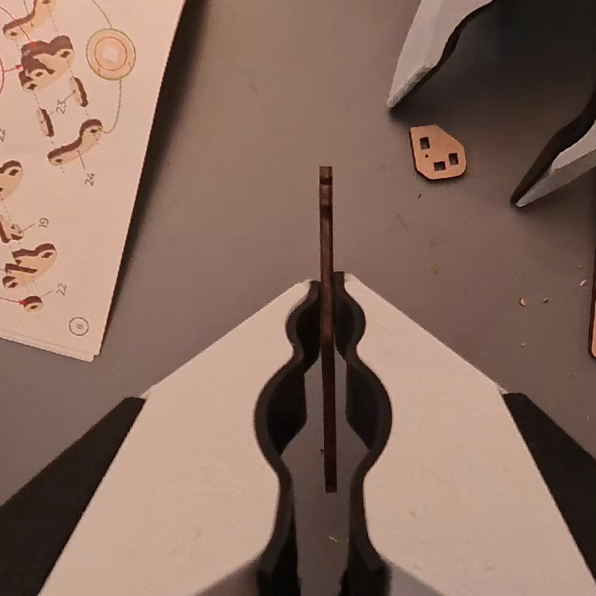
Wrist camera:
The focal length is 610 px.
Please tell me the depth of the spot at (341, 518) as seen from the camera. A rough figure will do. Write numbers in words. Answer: Twenty-two centimetres.
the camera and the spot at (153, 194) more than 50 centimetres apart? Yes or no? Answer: No.
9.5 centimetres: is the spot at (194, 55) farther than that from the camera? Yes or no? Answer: Yes.
